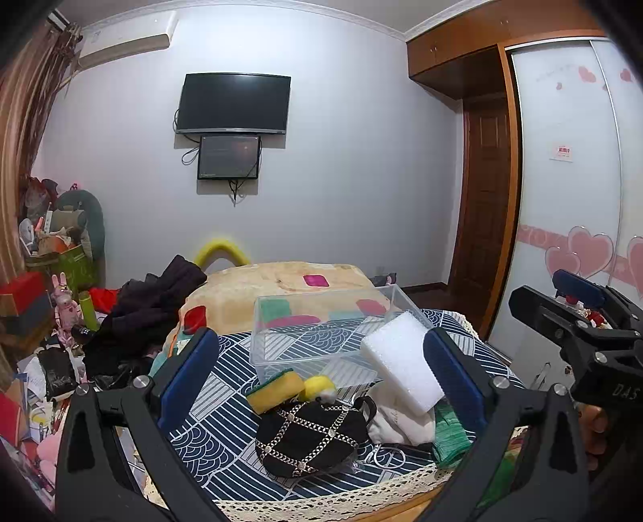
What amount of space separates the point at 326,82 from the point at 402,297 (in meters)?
1.748

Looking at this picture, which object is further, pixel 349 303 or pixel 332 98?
pixel 332 98

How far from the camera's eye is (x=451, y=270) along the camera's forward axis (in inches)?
90.04

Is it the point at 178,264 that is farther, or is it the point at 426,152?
the point at 426,152

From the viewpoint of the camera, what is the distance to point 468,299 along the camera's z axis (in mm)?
2051

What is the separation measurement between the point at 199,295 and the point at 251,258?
3.215 feet

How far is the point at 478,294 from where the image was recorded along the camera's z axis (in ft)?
6.341

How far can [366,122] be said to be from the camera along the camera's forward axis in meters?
1.678

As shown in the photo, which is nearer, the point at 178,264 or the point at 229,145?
the point at 178,264

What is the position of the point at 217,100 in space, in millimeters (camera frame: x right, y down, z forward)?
(-667, -1008, 1233)

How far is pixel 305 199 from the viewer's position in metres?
1.699

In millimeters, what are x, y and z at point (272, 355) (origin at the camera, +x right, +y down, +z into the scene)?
(-80, 155, 371)

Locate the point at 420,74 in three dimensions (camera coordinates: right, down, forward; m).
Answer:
(0.836, -1.580, 1.544)

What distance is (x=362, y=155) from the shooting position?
175.0 centimetres

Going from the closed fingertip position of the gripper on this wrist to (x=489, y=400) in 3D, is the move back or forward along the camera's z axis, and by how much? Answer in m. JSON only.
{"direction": "back", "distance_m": 0.074}

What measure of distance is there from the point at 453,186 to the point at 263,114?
73.72 inches

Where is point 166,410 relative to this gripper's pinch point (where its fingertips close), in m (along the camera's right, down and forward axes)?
(-0.050, 0.014, -0.074)

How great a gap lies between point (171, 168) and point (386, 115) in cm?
165.8

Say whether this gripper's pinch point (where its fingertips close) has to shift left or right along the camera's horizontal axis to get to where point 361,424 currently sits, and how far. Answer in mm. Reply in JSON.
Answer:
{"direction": "right", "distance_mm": 42}

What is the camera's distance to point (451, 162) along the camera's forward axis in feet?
6.775

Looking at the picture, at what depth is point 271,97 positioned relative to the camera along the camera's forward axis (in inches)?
52.98

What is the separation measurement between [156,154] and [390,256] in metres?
1.992

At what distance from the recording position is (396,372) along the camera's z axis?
23.6 cm

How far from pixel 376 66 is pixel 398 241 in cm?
155.3

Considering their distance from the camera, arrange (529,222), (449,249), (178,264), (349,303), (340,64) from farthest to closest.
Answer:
(449,249), (340,64), (529,222), (178,264), (349,303)

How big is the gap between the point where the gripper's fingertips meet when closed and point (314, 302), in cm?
30.1

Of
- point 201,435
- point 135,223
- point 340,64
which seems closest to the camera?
point 201,435
